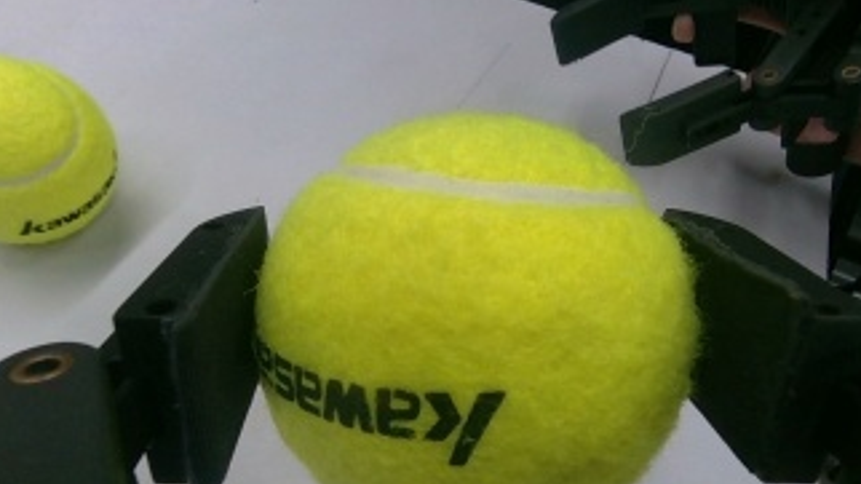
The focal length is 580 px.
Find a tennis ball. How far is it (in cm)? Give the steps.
Pixel: (6, 137)
Opposite edges: (6, 57), (6, 242)
Size in pixels = 242 − 57 = 185 px
Real size ≈ 6.3 cm
Distance from the camera = focal length × real size / size in pixels = 580 × 6.3 / 185 = 19.8 cm
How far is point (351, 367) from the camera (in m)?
0.074
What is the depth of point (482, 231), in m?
0.071
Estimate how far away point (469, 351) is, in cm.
7.0
